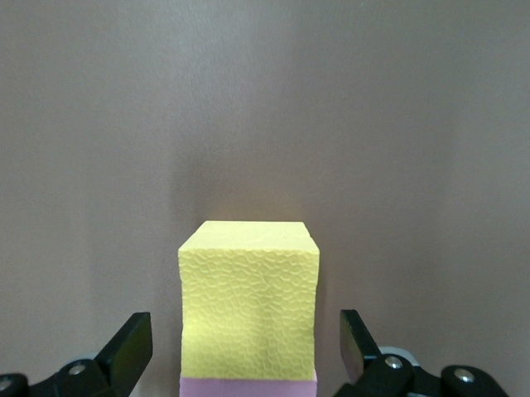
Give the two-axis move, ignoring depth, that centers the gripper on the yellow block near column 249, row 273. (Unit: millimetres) Right by 3 millimetres, then up by 33 millimetres.
